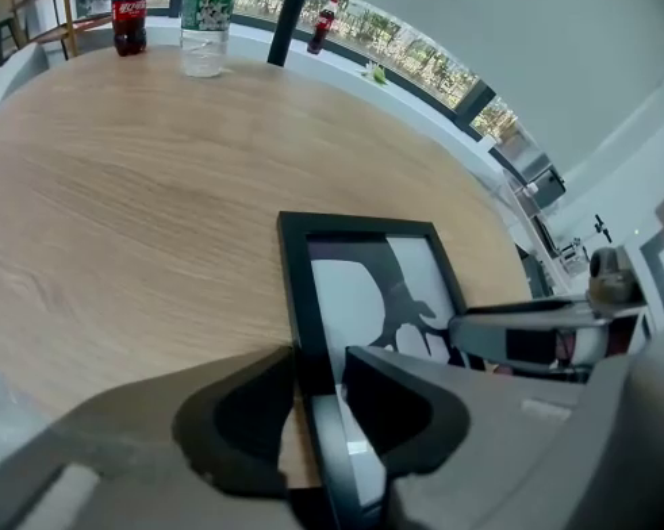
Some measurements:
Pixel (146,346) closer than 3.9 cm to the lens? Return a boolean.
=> False
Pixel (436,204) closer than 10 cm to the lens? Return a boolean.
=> False
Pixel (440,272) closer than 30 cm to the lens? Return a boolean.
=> True
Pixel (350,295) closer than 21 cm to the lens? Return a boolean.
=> True
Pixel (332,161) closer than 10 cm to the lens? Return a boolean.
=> False
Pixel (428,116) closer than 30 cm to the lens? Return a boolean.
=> False
